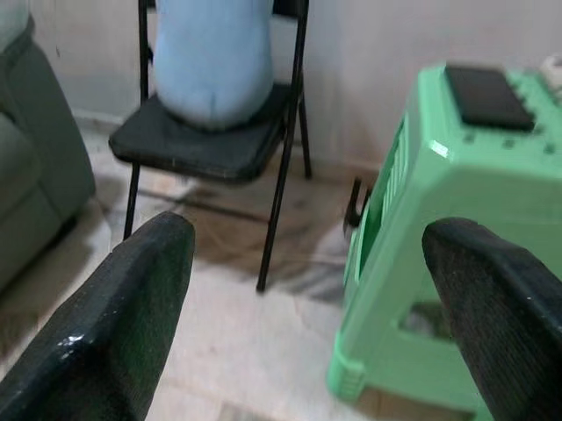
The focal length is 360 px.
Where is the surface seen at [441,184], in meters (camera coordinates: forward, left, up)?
(0.377, -0.168, 0.024)

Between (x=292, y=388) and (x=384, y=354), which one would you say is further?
(x=292, y=388)

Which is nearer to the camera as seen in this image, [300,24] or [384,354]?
[384,354]

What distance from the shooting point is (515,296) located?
0.064 meters

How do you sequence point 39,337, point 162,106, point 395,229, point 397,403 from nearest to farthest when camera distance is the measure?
point 39,337, point 395,229, point 397,403, point 162,106

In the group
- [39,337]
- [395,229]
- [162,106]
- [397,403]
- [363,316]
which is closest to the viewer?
[39,337]

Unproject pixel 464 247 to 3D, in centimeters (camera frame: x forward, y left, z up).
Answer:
(8.0, -4.1, -0.9)

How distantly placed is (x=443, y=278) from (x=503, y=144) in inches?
14.14

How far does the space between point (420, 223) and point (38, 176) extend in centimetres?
86.6

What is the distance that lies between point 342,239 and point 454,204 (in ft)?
2.145

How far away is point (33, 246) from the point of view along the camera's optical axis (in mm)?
907

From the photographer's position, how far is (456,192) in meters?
0.376

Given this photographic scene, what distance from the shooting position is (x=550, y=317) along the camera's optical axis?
5.8 centimetres

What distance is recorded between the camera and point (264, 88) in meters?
0.784

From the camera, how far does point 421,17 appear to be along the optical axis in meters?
0.835

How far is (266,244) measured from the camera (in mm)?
887

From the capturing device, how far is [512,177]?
0.352m

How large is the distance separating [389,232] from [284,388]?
0.484m

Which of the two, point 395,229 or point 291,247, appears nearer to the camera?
point 395,229

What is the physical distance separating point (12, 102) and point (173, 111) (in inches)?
13.86

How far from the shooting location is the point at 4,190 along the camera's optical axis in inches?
30.70

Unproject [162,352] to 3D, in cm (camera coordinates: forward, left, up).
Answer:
(7.7, 2.6, -3.1)

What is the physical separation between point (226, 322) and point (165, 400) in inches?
8.12
